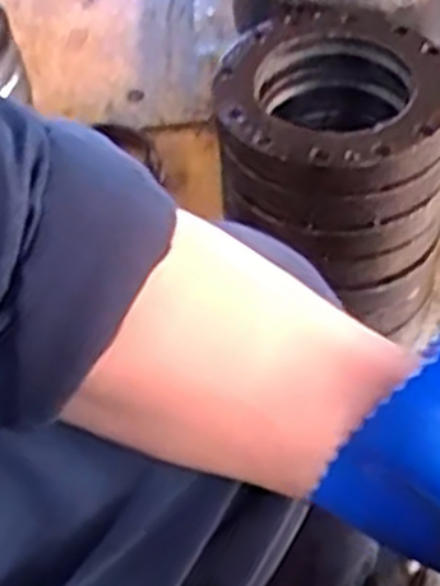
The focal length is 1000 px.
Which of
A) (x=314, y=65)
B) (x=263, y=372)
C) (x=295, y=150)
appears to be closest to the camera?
(x=263, y=372)

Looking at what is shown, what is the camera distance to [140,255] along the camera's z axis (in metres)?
0.354

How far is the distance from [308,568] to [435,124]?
0.345 metres

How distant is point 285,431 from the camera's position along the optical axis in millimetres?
353

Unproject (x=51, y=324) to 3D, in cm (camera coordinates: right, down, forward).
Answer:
(-5.7, 1.0, 34.8)

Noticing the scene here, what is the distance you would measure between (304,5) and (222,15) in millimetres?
401

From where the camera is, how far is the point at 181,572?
0.419m

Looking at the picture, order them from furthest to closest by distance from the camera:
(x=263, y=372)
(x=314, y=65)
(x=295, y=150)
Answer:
1. (x=314, y=65)
2. (x=295, y=150)
3. (x=263, y=372)

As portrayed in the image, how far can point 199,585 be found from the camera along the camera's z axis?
0.482 meters

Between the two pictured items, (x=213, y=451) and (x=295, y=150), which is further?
(x=295, y=150)

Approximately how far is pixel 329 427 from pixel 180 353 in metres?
0.058

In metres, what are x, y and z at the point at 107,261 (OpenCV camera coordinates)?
(-0.038, -0.011, 0.350)

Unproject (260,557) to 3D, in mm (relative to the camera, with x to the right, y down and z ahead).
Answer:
(19, 120, 465)

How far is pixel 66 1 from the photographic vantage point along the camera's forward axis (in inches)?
58.90

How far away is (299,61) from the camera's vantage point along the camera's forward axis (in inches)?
34.07

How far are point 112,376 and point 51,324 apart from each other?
0.096 ft

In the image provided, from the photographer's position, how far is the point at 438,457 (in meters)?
0.329

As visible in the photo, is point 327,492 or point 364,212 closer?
point 327,492

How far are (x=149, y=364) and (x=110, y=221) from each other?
0.052m

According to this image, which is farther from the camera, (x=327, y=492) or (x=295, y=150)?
(x=295, y=150)

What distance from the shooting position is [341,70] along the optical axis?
86.6 cm

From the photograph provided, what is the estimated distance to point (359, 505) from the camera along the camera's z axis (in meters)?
0.355

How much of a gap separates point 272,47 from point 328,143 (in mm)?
144
